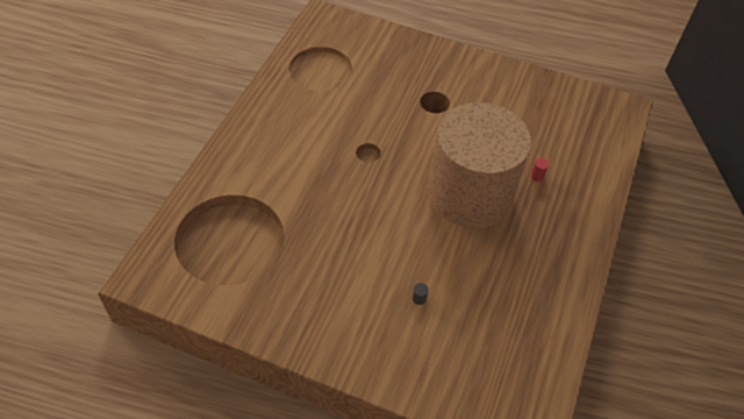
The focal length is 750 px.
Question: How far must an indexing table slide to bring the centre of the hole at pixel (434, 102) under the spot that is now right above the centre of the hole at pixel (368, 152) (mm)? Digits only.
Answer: 44

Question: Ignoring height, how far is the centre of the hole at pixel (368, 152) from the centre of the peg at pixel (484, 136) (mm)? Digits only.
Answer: 48

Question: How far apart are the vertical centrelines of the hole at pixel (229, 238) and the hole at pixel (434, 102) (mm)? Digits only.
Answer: 115

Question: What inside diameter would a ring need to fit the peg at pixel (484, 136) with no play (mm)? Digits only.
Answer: 36

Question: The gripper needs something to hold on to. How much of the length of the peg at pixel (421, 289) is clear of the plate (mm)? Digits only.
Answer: 7

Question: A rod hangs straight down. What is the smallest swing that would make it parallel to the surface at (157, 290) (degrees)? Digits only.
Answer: 90

